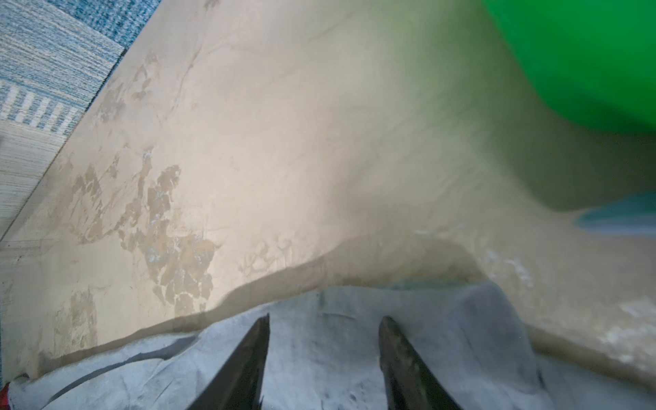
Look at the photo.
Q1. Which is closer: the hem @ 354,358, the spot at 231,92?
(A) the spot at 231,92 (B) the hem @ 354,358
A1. B

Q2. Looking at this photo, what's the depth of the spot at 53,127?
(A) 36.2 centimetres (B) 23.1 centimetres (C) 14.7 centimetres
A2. A

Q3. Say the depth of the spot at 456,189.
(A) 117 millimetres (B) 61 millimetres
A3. A

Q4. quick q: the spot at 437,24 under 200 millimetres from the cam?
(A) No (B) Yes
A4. B

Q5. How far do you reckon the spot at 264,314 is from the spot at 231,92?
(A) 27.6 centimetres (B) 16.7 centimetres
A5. B

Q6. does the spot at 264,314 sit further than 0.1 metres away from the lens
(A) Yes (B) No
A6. A

